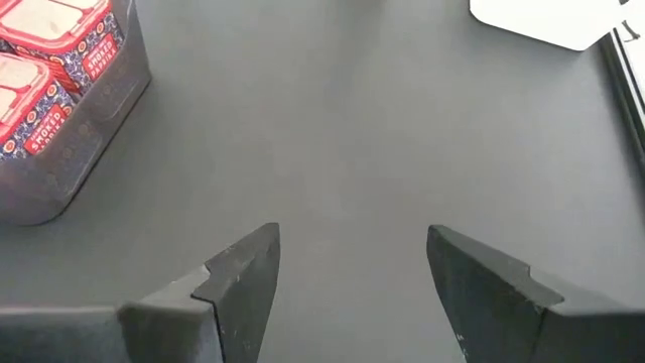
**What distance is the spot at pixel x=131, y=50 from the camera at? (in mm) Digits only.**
271

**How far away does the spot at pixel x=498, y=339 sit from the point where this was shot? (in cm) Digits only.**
6.9

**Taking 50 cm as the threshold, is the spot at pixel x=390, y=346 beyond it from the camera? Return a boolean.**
False

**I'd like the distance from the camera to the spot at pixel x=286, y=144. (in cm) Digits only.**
31.1

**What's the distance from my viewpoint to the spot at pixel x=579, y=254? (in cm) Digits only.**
31.0

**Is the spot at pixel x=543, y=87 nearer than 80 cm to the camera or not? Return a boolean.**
True

